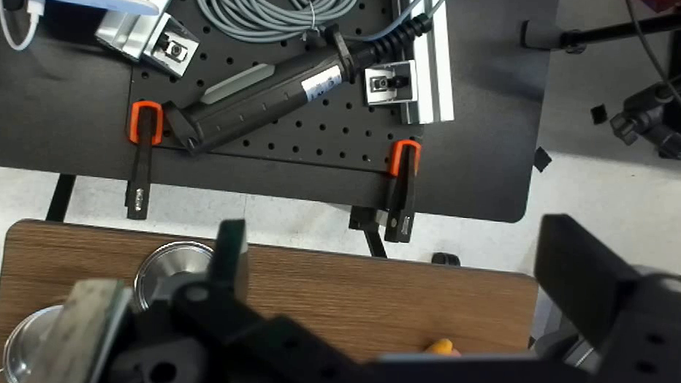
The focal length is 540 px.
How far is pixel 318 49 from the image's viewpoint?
53.6 centimetres

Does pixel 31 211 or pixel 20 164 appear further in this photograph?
pixel 31 211

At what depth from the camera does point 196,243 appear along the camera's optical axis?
56.8 centimetres

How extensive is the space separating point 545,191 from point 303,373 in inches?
63.29

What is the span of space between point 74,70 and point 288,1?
22.0cm

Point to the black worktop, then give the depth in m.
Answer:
(493, 60), 0.637 m

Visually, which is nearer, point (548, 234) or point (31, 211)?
point (548, 234)

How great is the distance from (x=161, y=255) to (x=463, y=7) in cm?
43.3

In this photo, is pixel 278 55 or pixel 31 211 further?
pixel 31 211

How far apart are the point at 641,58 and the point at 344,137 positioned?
4.629ft

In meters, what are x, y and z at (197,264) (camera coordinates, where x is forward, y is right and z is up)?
(0.563, -0.152, -0.077)

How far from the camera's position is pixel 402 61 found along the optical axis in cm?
56.8

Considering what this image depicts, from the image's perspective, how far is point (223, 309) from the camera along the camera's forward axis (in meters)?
0.111

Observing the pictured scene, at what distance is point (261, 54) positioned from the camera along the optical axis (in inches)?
21.29

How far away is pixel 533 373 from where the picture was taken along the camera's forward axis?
0.323ft

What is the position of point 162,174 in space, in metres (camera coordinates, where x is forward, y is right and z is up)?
(0.523, -0.177, 0.017)

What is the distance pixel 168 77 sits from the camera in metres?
0.513

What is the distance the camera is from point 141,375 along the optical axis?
0.339 ft
